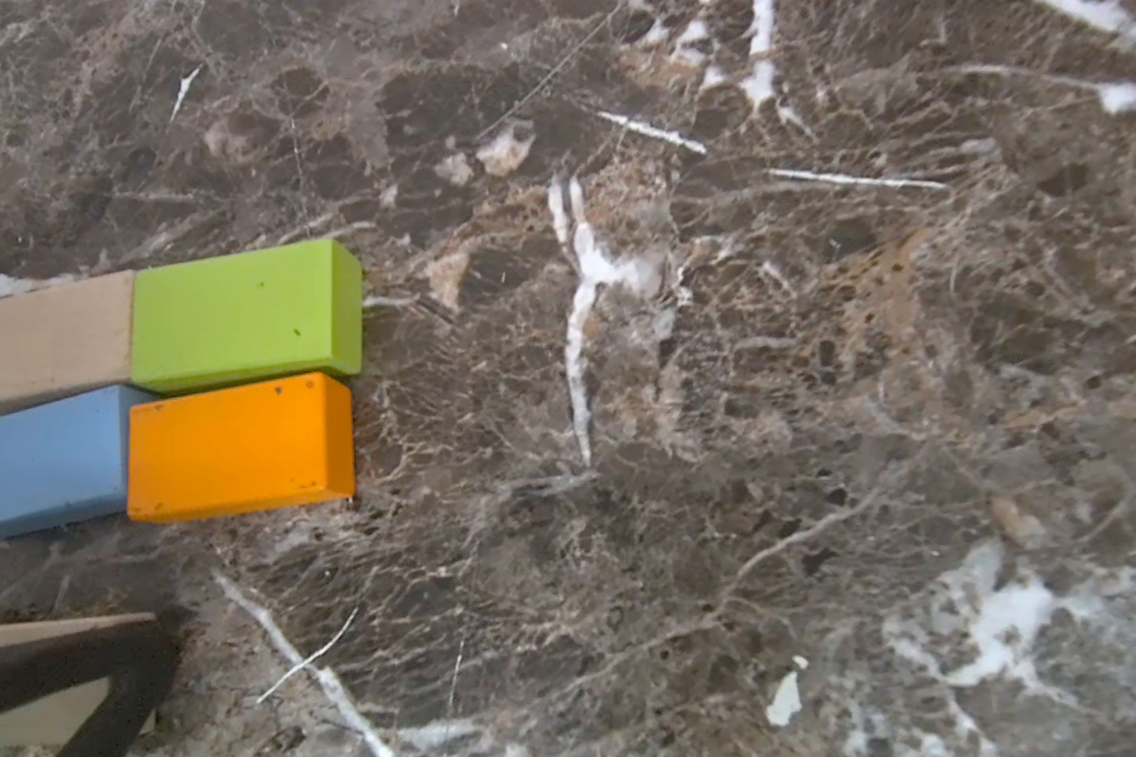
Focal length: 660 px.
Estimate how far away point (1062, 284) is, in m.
0.146
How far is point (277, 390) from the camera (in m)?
0.168
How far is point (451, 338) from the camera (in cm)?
17.5
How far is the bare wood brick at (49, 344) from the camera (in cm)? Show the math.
True size ≈ 3.1 cm
Opposite edges: (36, 291), (62, 397)
Apparent size = sqrt((62 - 36)^2 + (397 - 291)^2) = 109 px
Depth = focal length * true size / apparent size = 660 * 3.1 / 109 = 18.8 cm
